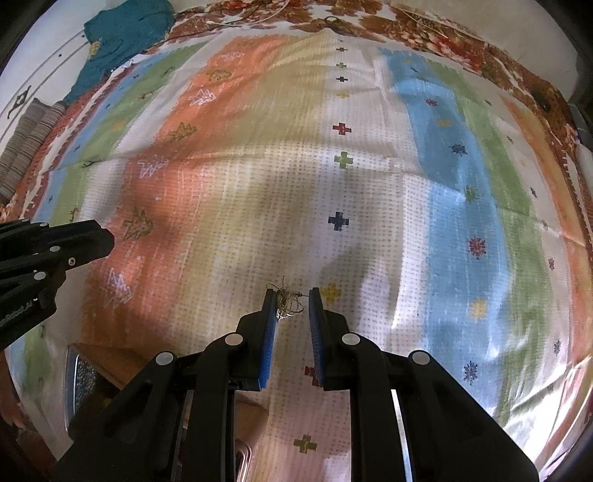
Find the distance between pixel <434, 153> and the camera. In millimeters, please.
It's about 204 millimeters away.
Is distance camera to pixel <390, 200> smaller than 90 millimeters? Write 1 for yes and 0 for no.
0
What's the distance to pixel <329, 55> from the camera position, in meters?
The camera is 0.284 meters from pixel <329, 55>.
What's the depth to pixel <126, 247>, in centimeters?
It's about 17.5 centimeters away.
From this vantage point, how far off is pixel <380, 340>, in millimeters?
It's roughly 145 millimeters from the lens.
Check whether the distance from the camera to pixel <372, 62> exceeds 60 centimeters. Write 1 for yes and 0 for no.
0
